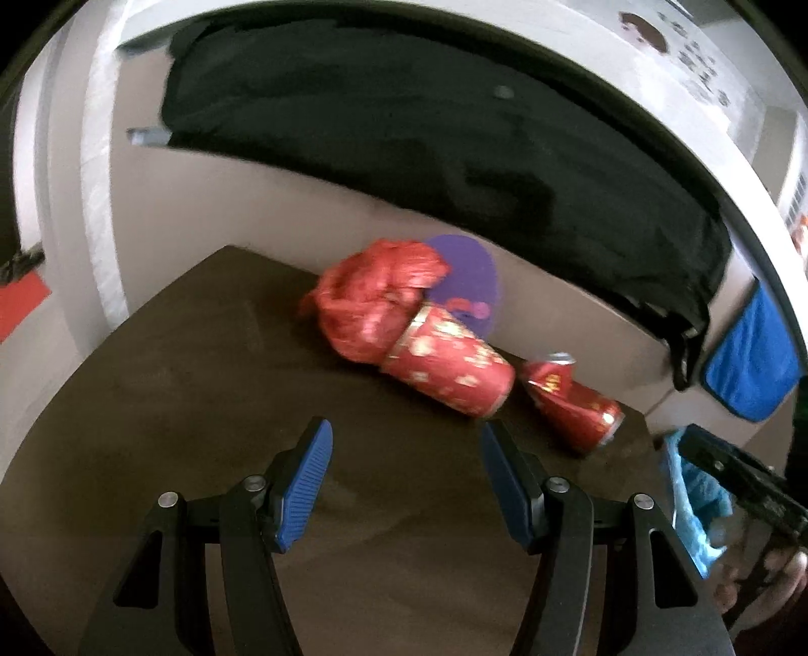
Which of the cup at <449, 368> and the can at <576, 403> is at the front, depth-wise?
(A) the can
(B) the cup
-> (B) the cup
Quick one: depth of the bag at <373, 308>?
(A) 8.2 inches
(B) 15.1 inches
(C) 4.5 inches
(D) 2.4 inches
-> (A) 8.2 inches
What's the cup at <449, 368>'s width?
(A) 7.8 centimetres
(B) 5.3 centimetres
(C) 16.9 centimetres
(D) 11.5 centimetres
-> (B) 5.3 centimetres
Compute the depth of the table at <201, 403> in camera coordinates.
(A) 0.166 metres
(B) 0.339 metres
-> (A) 0.166 metres
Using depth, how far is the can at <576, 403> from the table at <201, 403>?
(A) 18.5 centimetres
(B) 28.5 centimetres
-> (B) 28.5 centimetres
